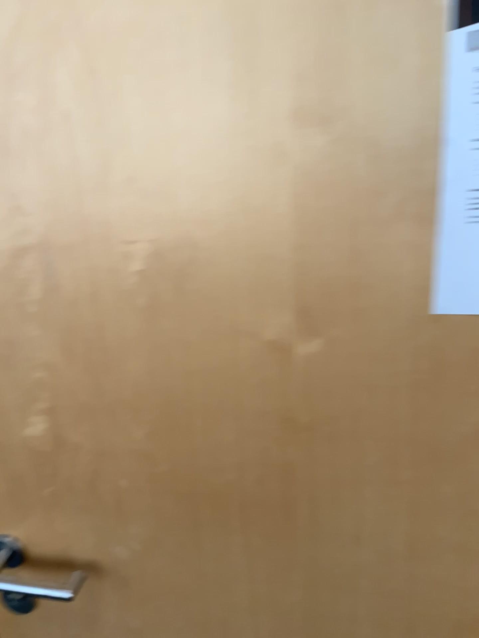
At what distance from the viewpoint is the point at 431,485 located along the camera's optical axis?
62cm

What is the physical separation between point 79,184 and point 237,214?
0.18 m

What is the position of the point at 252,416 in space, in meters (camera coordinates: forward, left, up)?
(0.63, -0.02, -0.12)

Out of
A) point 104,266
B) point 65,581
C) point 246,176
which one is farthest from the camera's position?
point 65,581

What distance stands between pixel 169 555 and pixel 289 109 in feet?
1.90

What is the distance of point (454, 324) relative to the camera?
1.80ft

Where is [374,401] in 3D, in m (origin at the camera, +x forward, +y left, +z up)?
(0.59, -0.15, -0.10)

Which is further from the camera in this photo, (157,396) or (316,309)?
(157,396)

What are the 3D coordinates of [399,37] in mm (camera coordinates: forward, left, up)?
(477, -143, 244)

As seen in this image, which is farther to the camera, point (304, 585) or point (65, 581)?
point (65, 581)

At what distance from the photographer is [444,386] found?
0.57 metres

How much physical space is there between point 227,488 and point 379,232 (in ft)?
1.19

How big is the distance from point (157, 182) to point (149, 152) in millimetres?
31

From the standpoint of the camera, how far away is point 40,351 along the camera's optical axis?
2.12 ft

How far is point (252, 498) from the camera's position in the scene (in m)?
0.67

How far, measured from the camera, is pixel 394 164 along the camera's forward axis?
51cm

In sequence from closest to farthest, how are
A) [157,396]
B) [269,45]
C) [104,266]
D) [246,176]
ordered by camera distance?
[269,45], [246,176], [104,266], [157,396]

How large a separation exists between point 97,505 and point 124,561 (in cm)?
9

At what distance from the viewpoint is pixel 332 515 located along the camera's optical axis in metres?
0.65

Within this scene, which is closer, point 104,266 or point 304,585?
point 104,266

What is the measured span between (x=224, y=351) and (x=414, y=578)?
1.21 ft

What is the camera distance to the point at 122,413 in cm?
66

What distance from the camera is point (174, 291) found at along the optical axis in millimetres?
600
